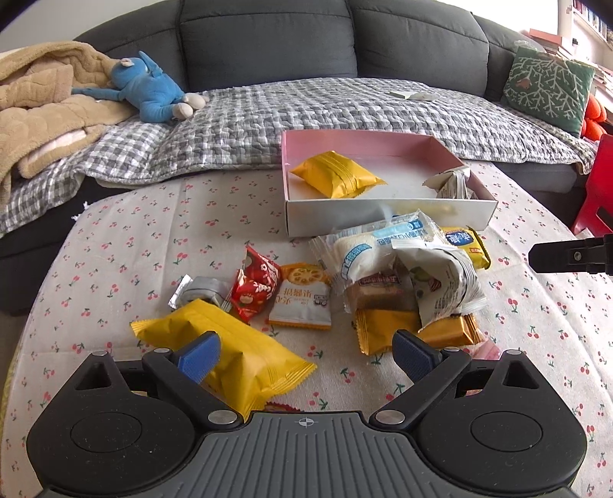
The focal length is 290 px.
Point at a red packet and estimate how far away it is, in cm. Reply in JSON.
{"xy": [256, 284], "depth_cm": 22.6}
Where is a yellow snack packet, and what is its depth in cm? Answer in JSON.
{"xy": [333, 173], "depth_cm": 31.0}
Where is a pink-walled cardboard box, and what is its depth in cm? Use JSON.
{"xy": [405, 159], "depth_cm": 43.4}
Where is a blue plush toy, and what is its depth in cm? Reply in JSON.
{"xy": [141, 82], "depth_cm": 54.2}
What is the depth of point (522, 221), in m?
0.332
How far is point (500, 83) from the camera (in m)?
0.820
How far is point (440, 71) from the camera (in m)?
0.785
